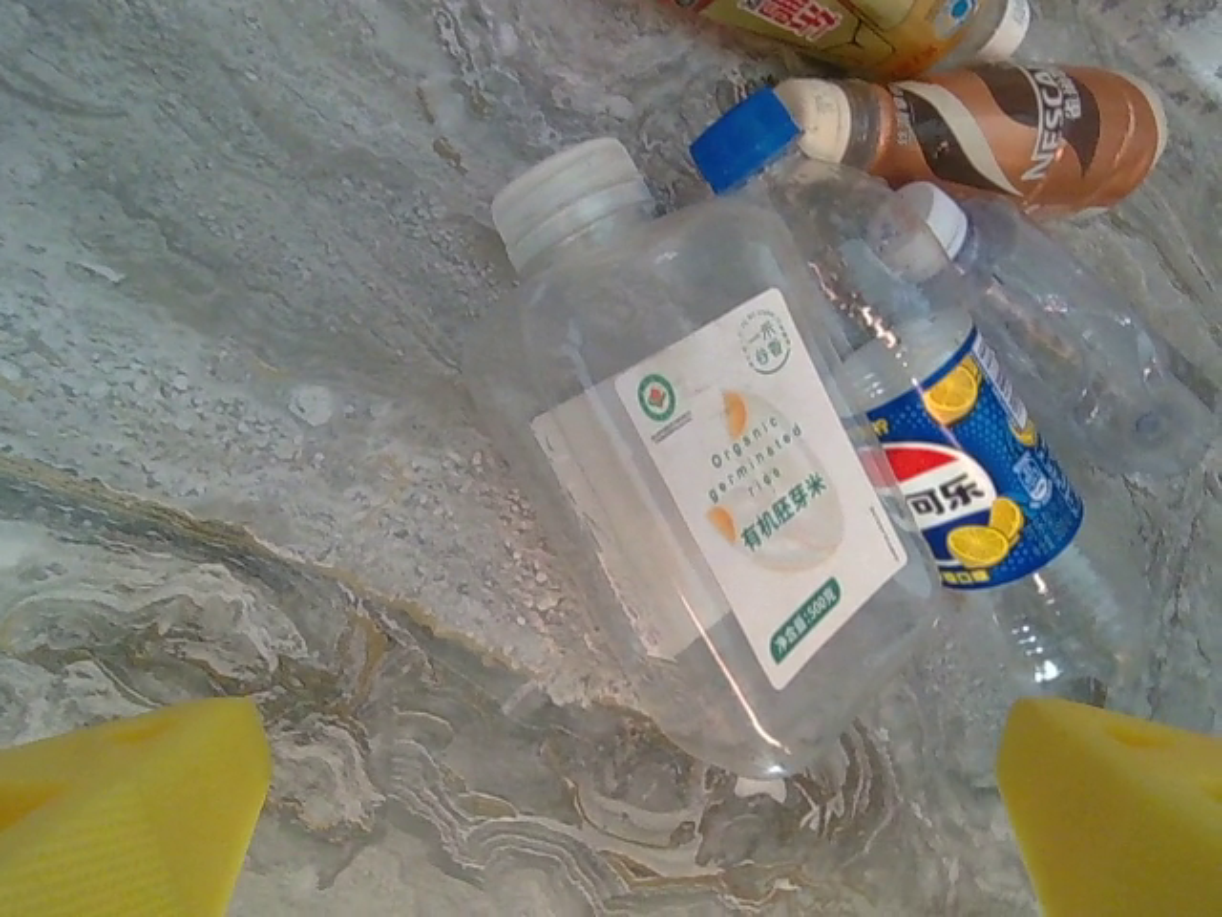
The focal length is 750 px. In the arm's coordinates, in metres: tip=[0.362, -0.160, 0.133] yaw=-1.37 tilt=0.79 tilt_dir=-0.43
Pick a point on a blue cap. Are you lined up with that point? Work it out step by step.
Blue cap: at (753, 134)
Spot straight below the gripper: (398, 661)
Offset right in the image ≈ 0.081 m
Offset up in the image ≈ 0.147 m
Image right, in the arm's axes = (cos(yaw), sin(yaw)) = (cos(-1.37), sin(-1.37)) = (0.199, -0.980)
Image up, in the arm's axes = (-sin(yaw), cos(yaw)) = (0.980, 0.199)
Move = offset right * image right + offset up * image up = 0.081 * (0.199, -0.980) + 0.147 * (0.980, 0.199) = (0.160, -0.050) m
Target = tip + move = (0.362, -0.160) + (0.160, -0.050) = (0.522, -0.210) m
Distance to move = sqrt(0.160^2 + (-0.050)^2) = 0.168 m
Lined up (within 0.02 m)? 0.168 >= 0.02, so no
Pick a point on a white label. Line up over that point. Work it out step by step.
White label: at (732, 411)
Spot straight below the gripper: (398, 661)
Offset right in the image ≈ 0.067 m
Offset up in the image ≈ 0.062 m
Image right, in the arm's axes = (cos(yaw), sin(yaw)) = (cos(-1.37), sin(-1.37)) = (0.199, -0.980)
Image up, in the arm's axes = (-sin(yaw), cos(yaw)) = (0.980, 0.199)
Move = offset right * image right + offset up * image up = 0.067 * (0.199, -0.980) + 0.062 * (0.980, 0.199) = (0.074, -0.053) m
Target = tip + move = (0.362, -0.160) + (0.074, -0.053) = (0.436, -0.213) m
Distance to move = sqrt(0.074^2 + (-0.053)^2) = 0.091 m
Lined up to begin with (within 0.02 m)? 0.091 >= 0.02, so no
